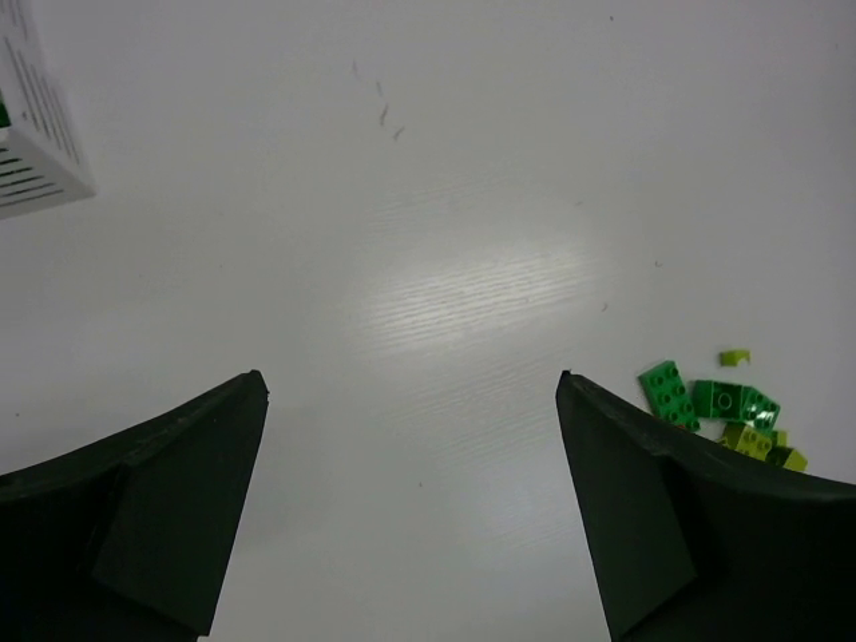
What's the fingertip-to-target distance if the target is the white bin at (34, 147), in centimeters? About 24.4 centimetres
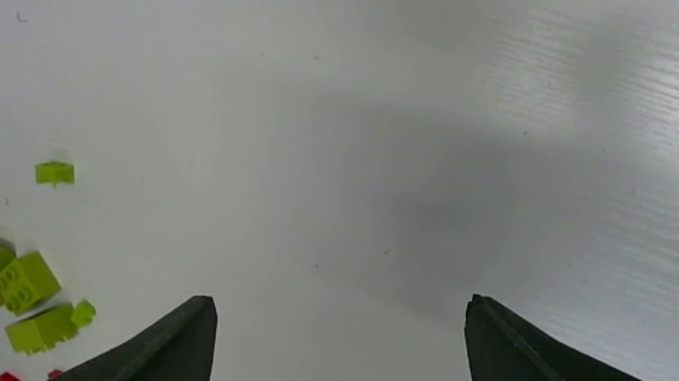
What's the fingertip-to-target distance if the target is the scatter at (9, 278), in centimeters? About 33.0 centimetres
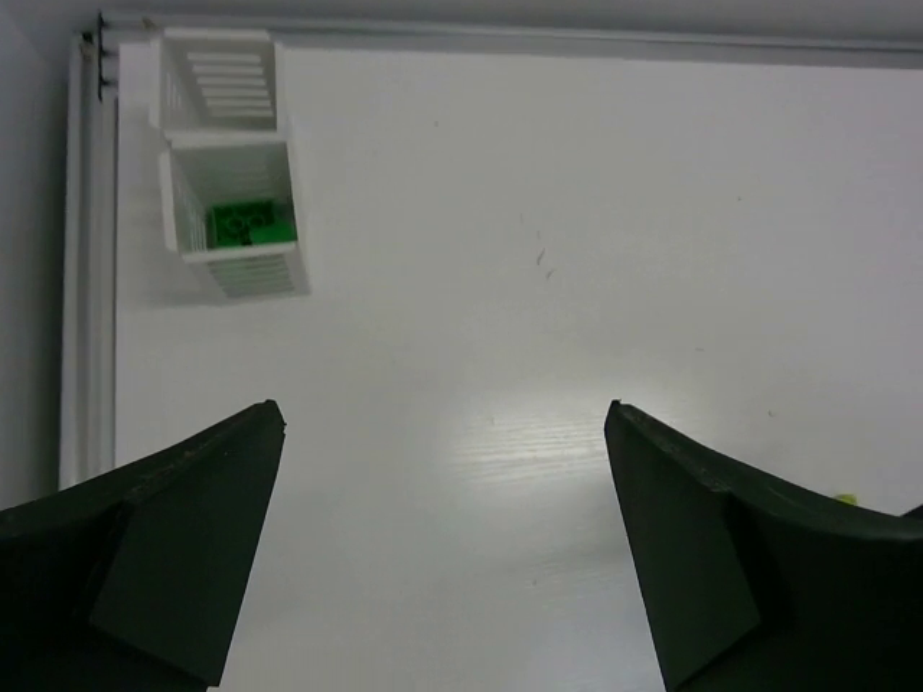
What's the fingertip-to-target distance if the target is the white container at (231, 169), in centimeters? About 33.1 centimetres
